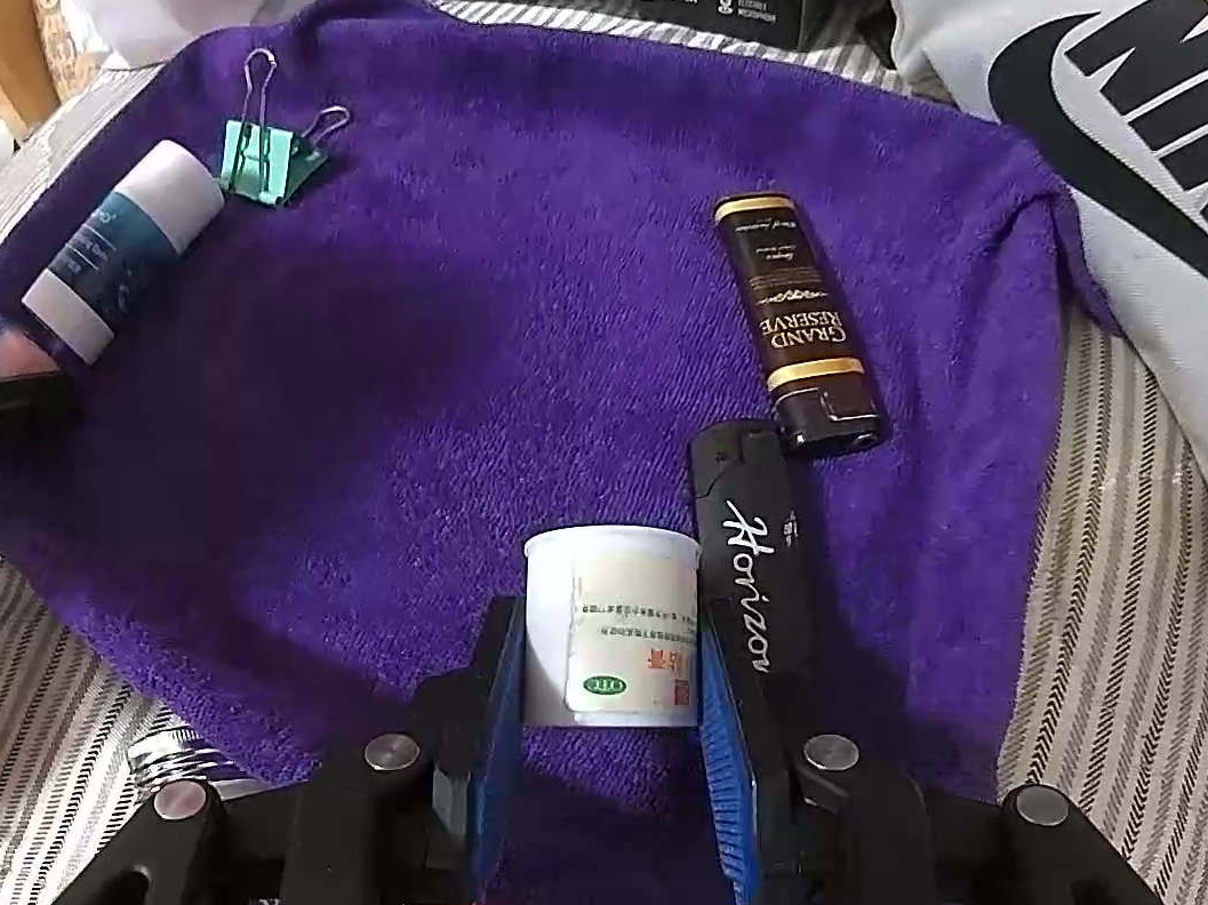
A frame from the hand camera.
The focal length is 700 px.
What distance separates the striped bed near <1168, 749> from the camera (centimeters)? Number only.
11.7
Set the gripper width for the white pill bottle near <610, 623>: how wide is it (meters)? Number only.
0.027
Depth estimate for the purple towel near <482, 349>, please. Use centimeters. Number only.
17.8
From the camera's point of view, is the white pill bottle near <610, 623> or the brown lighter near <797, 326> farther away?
brown lighter
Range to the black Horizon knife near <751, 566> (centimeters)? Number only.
13.4
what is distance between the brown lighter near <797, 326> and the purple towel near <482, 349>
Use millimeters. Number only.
79
